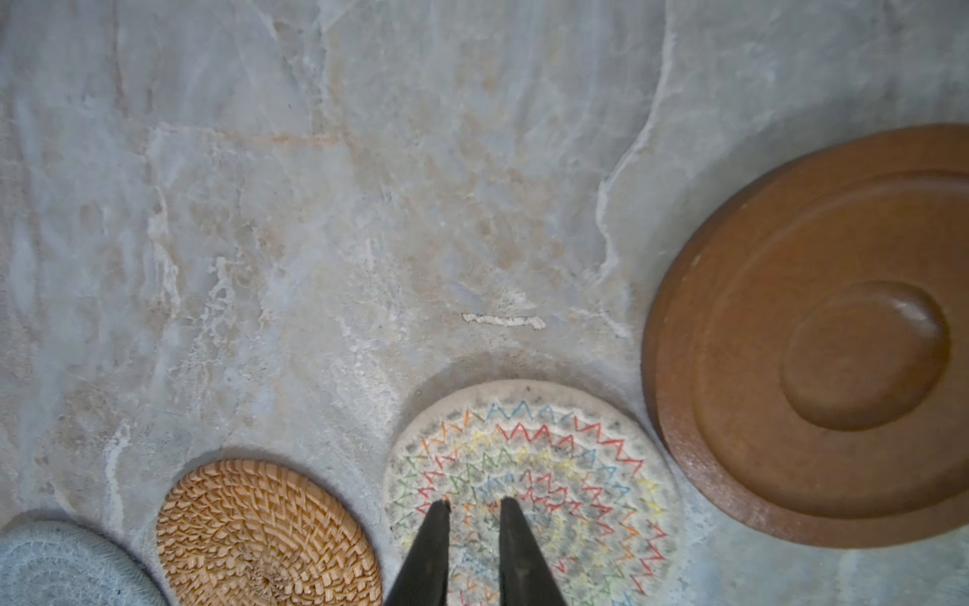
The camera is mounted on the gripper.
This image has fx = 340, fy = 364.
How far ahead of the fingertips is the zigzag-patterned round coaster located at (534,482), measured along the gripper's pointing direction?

Roughly 2.0 cm ahead of the tips.

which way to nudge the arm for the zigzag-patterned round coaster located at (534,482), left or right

The zigzag-patterned round coaster located at (534,482)? right.

